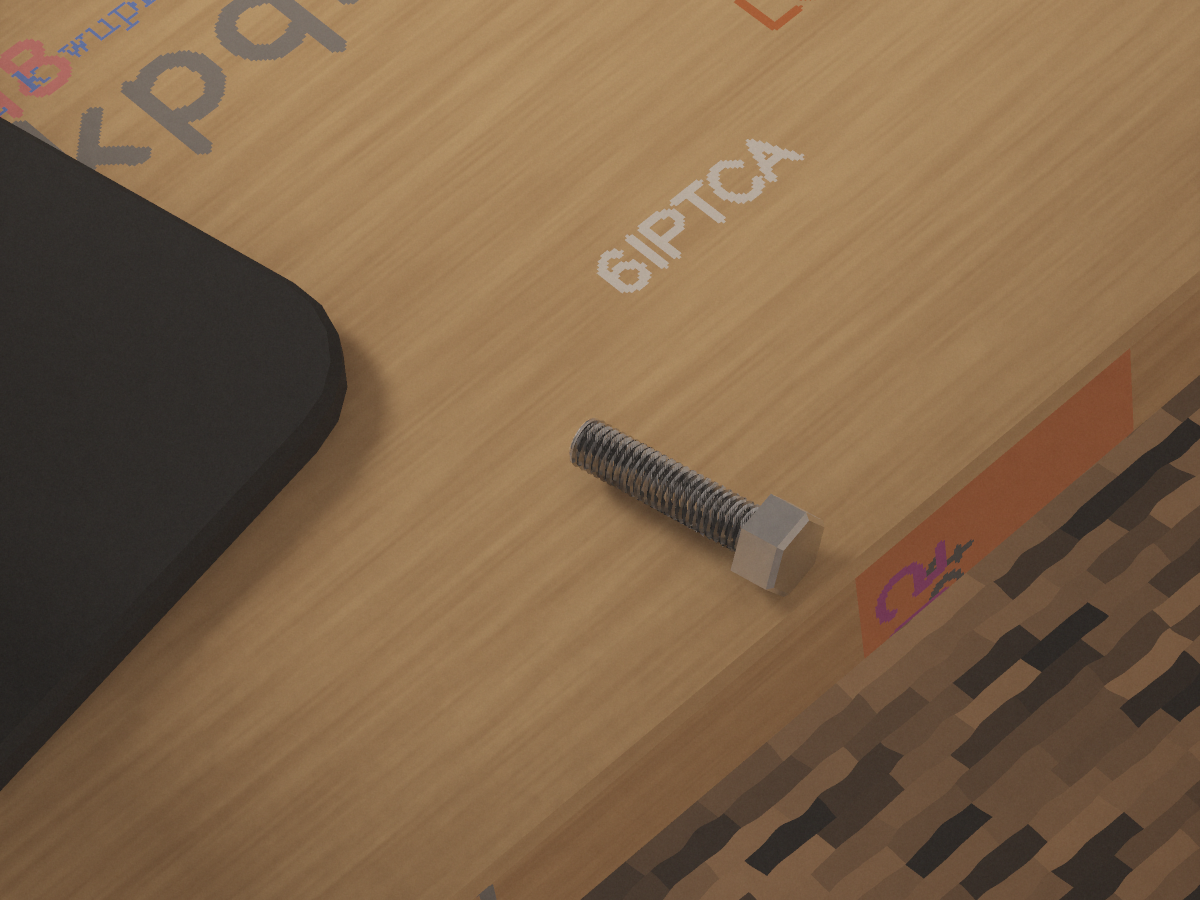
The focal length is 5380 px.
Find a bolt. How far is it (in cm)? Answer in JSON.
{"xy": [705, 506], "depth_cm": 97.0}
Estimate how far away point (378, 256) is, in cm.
102.7
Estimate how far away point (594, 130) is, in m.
1.040
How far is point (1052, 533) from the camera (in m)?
2.094
